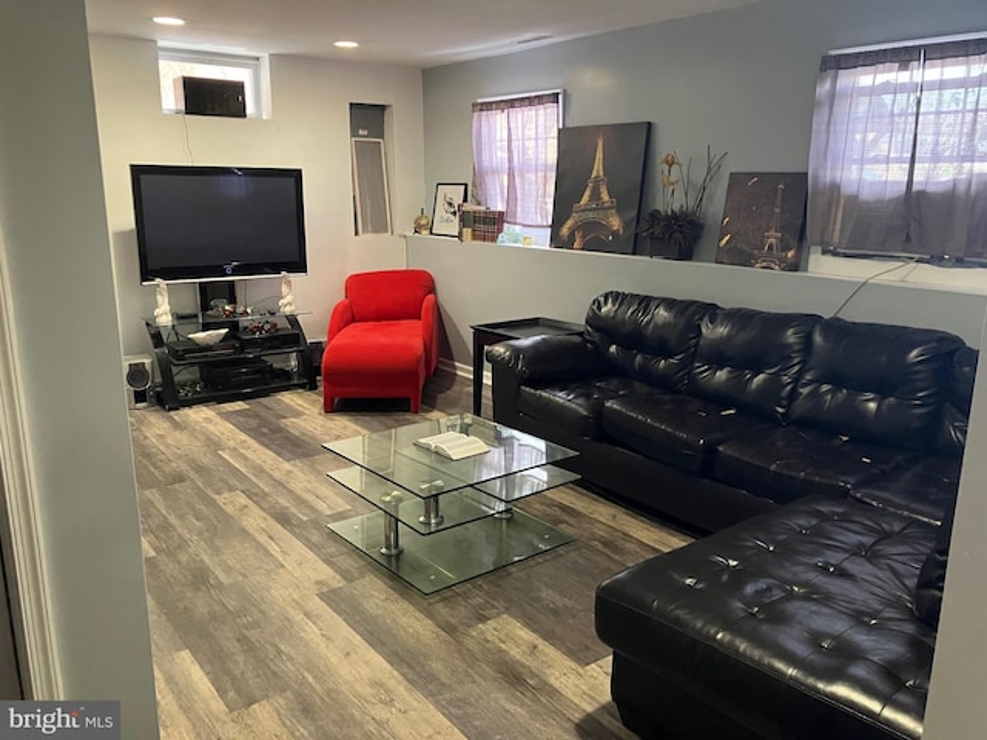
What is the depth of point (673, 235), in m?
4.34
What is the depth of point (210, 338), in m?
5.26
